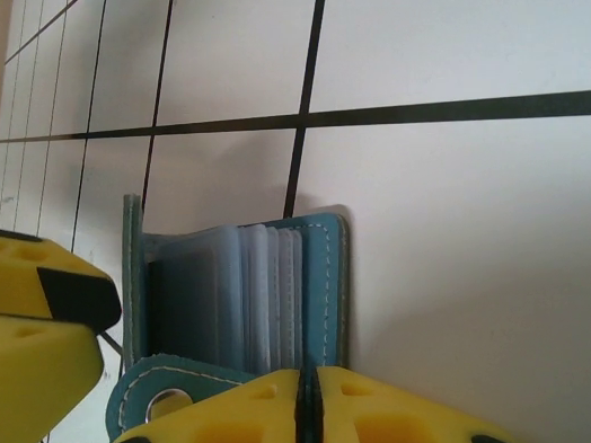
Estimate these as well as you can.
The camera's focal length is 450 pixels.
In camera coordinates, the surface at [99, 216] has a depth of 23.9 centimeters.
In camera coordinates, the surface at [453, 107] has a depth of 8.7 centimeters.
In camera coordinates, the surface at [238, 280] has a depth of 10.7 centimeters.
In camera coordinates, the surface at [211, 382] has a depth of 9.5 centimeters.
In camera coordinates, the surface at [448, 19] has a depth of 8.9 centimeters.
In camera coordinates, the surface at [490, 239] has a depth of 7.9 centimeters.
